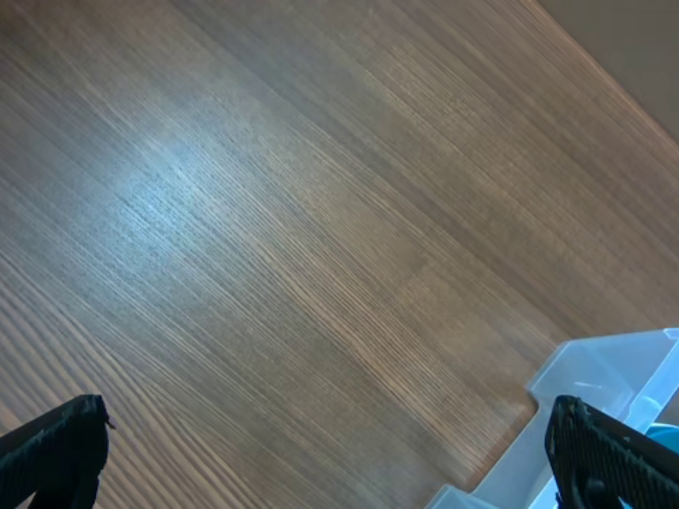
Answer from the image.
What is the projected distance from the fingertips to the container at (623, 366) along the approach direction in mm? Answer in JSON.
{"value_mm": 214}
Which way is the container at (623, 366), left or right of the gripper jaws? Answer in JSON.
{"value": "right"}
